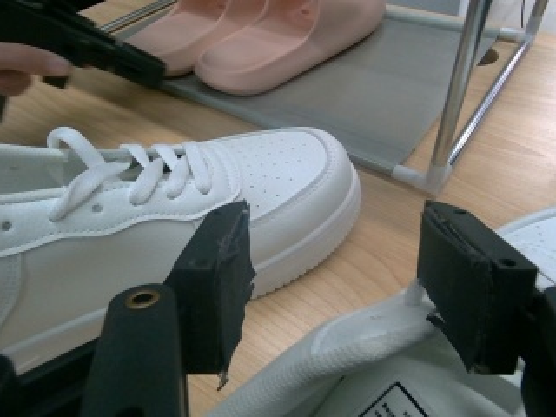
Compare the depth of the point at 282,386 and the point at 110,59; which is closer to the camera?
The point at 282,386
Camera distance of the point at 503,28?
0.394 m
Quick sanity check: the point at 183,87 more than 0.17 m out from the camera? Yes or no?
Yes
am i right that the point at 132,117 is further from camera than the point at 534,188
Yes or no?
Yes
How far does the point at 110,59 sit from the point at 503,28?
0.398 m
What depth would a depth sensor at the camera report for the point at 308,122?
0.329 m
